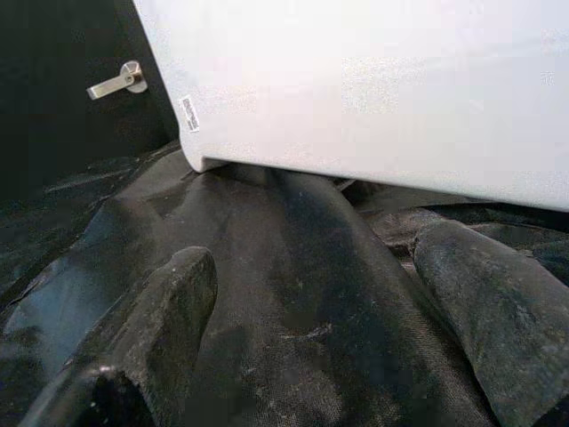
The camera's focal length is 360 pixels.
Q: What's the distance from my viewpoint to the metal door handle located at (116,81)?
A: ~710 millimetres.
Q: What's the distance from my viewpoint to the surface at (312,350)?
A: ~131 millimetres.
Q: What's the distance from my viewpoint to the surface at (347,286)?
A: ~142 millimetres.
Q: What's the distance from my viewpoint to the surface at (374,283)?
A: ~129 millimetres.
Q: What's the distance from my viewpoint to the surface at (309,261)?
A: ~172 millimetres.
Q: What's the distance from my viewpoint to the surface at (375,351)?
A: ~109 millimetres.
